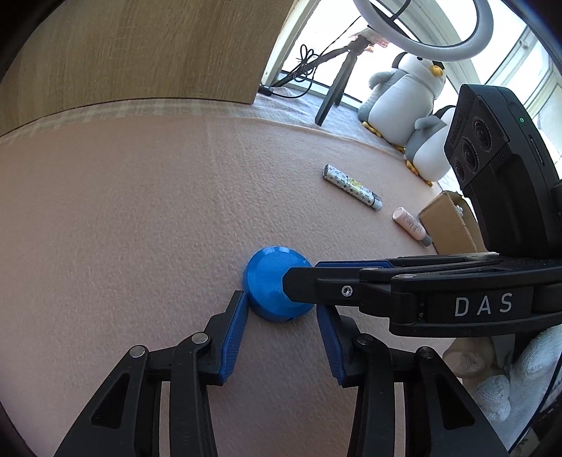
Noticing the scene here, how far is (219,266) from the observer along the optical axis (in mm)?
136

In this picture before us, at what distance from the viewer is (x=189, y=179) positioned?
161 millimetres

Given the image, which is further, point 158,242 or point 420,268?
point 158,242

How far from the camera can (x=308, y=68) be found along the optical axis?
303mm

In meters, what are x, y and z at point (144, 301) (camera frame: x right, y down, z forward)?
(-0.081, 0.036, 0.104)

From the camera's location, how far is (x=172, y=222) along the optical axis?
137 millimetres

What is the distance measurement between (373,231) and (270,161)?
0.441 ft

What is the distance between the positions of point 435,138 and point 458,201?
0.145 meters

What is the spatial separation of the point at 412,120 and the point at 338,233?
16.22 inches

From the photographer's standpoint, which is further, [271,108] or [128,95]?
[271,108]

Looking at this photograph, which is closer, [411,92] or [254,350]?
[254,350]

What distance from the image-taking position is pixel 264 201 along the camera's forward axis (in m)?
0.181

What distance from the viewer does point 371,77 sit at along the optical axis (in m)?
0.370

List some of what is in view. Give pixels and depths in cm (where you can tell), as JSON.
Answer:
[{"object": "ring light", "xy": [421, 27]}, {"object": "pinkish felt mat", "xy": [140, 210], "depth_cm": 13.0}]

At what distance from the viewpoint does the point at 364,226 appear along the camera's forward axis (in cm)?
22.2

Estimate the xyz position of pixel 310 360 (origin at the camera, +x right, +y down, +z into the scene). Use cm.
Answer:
(1.9, 8.0, 12.7)

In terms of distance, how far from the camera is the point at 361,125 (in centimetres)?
43.4

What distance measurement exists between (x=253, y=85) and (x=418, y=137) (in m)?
0.381
